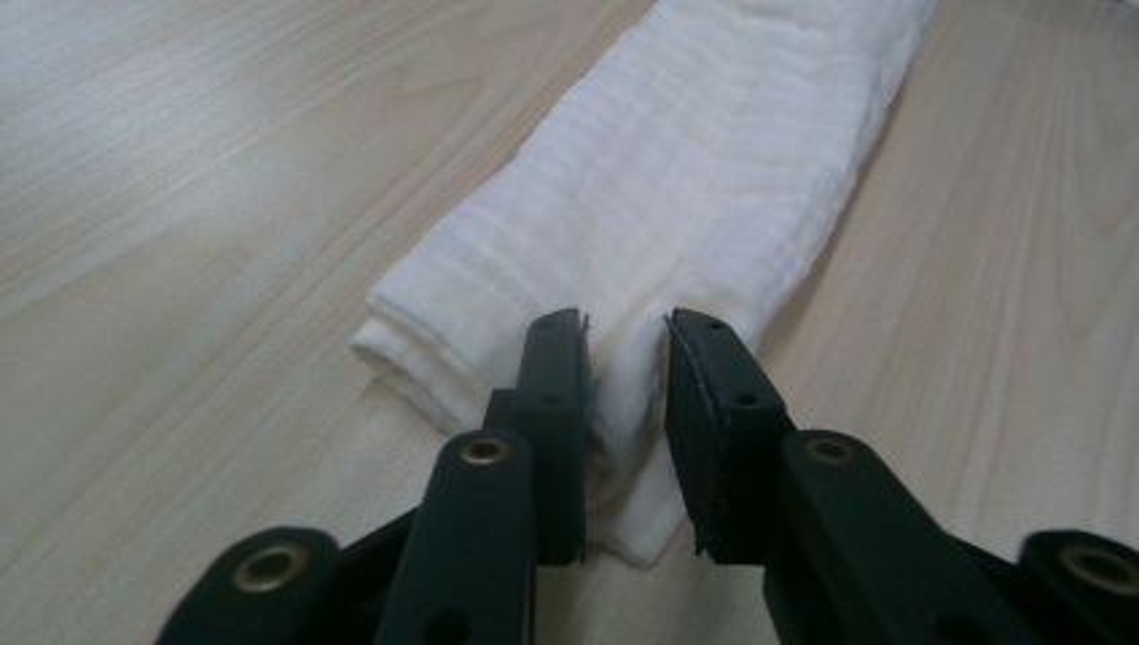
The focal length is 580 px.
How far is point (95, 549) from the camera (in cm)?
9.8
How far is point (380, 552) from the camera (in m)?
0.064
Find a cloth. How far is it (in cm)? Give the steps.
Position in the image: (659, 208)
Edges: (524, 145), (793, 286)
Size in the image = √((793 - 524)² + (286 - 145)²) = 304 px
Real size ≈ 6.5 cm
Distance from the camera = focal length · real size / size in the image = 580 · 6.5 / 304 = 12.4 cm
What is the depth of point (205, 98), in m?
0.157
